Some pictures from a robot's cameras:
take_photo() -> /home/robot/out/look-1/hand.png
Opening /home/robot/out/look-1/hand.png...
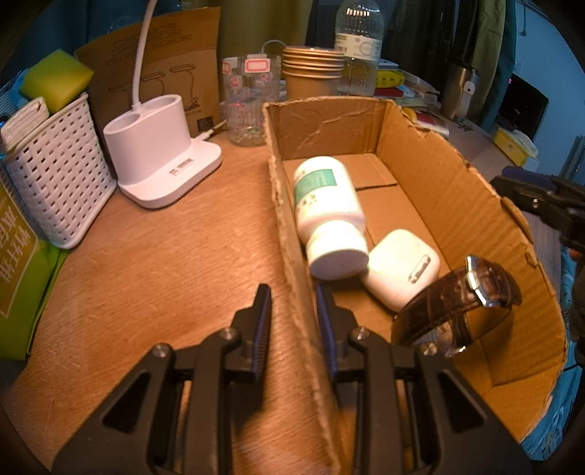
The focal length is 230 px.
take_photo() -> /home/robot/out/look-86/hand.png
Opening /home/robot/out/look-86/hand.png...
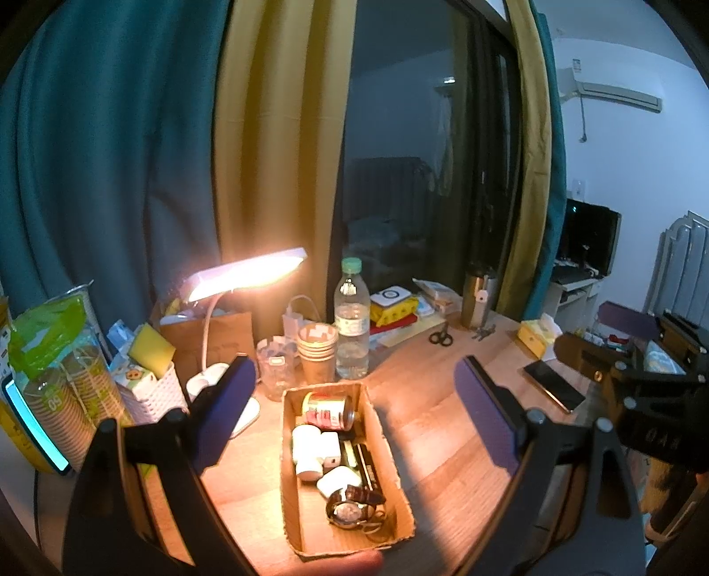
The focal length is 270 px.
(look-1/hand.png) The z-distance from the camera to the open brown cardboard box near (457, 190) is 12 centimetres.
